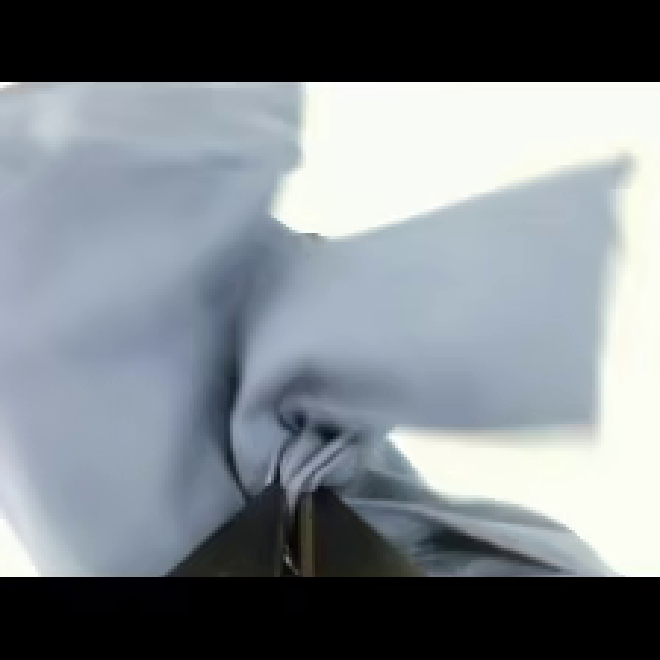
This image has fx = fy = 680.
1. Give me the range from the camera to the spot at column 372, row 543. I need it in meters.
Looks like 0.146 meters.
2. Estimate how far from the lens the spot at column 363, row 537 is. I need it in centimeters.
14.9 centimeters, roughly.
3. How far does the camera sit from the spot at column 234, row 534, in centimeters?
The depth is 15.0 centimeters.
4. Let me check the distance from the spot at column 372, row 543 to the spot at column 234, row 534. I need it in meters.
Somewhere around 0.031 meters.
